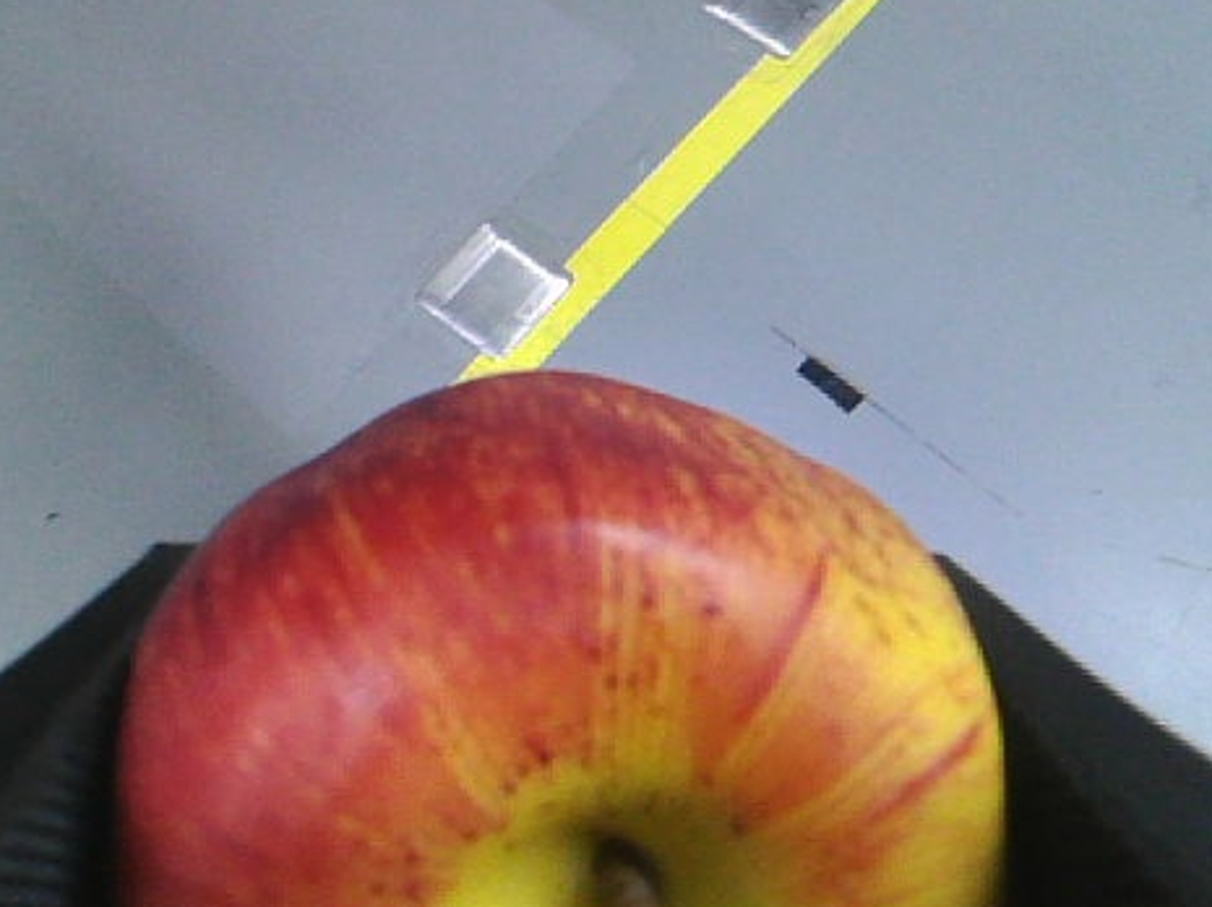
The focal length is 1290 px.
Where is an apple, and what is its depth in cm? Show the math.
Pixel: (564, 686)
Edge pixels: (131, 680), (986, 680)
Size in the image = 986 - 131 = 855 px
True size: about 6.2 cm
Depth = focal length * true size / size in the image = 1290 * 6.2 / 855 = 9.4 cm
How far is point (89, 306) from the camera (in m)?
1.364
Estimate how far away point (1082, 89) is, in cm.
131.1
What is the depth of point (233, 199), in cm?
139.9
